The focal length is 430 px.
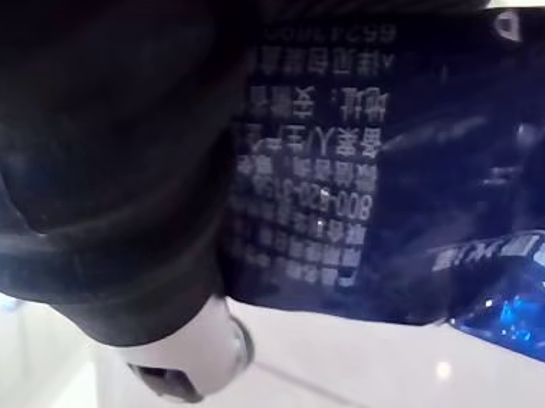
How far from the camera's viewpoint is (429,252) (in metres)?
0.097

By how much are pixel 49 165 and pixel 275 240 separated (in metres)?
0.053

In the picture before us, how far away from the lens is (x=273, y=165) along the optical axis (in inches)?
3.85

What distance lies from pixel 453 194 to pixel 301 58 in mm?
43

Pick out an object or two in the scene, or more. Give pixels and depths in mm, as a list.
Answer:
- blue tube (459, 210): 95 mm

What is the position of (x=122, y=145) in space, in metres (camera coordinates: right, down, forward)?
(-0.023, -0.009, 0.066)

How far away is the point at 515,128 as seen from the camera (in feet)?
0.301

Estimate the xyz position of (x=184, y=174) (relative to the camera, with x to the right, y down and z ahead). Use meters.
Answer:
(-0.015, -0.005, 0.076)

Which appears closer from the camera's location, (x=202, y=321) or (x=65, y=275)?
(x=65, y=275)

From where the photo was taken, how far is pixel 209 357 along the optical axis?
0.114 m

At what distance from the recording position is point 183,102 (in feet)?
0.225

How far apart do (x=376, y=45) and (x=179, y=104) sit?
4.6 centimetres

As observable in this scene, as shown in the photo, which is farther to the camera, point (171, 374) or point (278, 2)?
point (171, 374)

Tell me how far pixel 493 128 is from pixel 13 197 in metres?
0.090

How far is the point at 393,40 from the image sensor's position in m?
0.093

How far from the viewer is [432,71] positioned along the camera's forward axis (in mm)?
91

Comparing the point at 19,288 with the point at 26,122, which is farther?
the point at 19,288

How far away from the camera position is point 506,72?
91mm
